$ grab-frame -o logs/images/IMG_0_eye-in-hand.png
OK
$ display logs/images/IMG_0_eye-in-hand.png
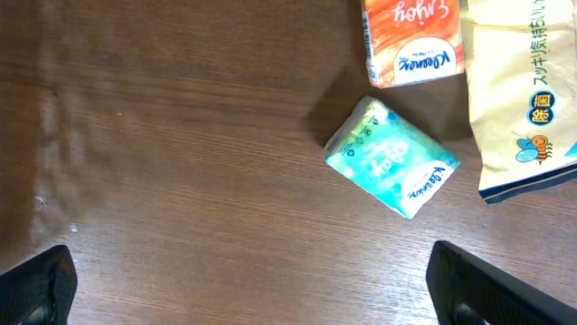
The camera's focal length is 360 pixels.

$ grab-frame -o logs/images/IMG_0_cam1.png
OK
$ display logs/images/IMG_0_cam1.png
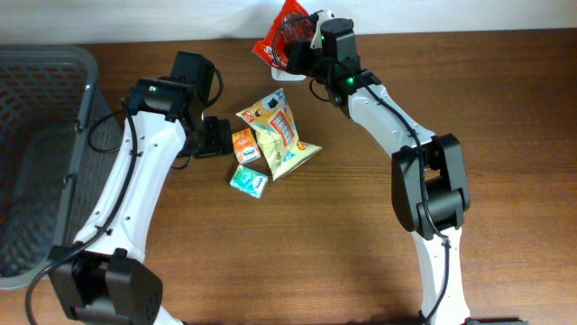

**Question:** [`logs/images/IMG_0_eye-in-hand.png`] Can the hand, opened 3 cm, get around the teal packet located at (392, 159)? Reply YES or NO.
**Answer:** NO

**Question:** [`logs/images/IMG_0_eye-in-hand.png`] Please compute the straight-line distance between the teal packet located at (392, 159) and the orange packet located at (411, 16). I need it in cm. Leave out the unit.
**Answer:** 8.9

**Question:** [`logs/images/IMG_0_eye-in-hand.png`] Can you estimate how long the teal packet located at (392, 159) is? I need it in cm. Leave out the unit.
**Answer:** 7.6

